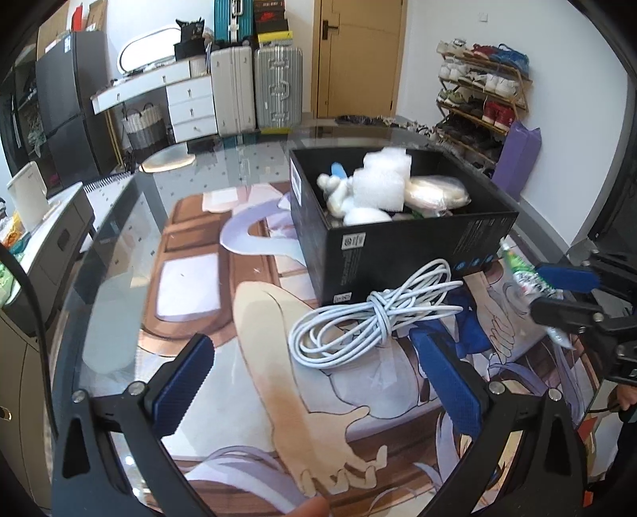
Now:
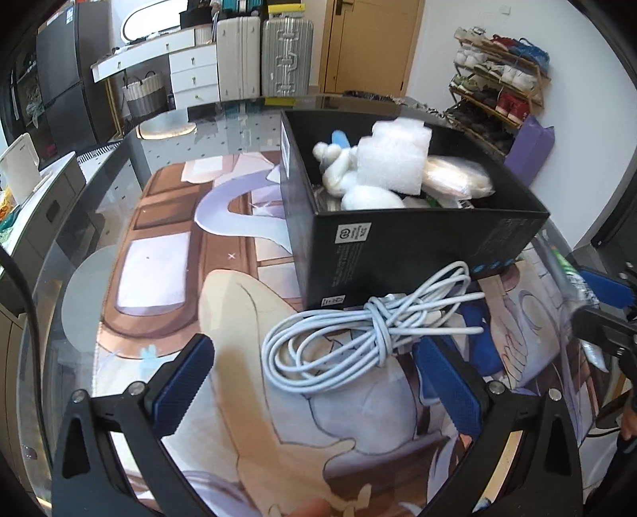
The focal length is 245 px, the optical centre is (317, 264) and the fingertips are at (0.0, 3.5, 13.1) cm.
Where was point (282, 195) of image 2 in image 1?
[294, 220]
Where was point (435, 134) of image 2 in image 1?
[415, 159]
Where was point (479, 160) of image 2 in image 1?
[457, 175]
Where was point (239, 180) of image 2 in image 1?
[254, 209]
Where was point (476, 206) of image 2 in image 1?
[454, 214]
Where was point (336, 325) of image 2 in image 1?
[345, 316]
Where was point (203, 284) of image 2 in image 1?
[235, 293]
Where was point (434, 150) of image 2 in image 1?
[416, 171]
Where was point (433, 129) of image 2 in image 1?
[413, 155]
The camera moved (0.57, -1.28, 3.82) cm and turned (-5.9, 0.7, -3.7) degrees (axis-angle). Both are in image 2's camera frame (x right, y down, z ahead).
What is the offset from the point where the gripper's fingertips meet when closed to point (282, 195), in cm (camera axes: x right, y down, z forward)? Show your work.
In image 1: (294, 220)
Lens distortion: too large to triangulate
Depth ≈ 19.1 cm
Right of the camera = (x − centre x) × depth ÷ focal length = (282 − 317) × 19.1 ÷ 245 = -2.7 cm
Down from the camera = (y − centre y) × depth ÷ focal length = (195 − 264) × 19.1 ÷ 245 = -5.4 cm
Offset = (right, down, depth) − fingertips = (-2.7, -5.4, 19.1) − (0.0, 3.5, 13.1) = (-2.7, -8.9, 6.0) cm
Would the fingertips close on that exact spot? no
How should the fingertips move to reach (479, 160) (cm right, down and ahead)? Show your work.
In image 1: (457, 175)
Lens distortion: too large to triangulate
Depth ≈ 17.0 cm
Right of the camera ≈ 14.6 cm
Down from the camera ≈ -9.4 cm
Offset = (right, down, depth) − fingertips = (14.6, -9.4, 17.0) − (0.0, 3.5, 13.1) = (14.6, -12.9, 3.9) cm
Would the fingertips close on that exact spot? no
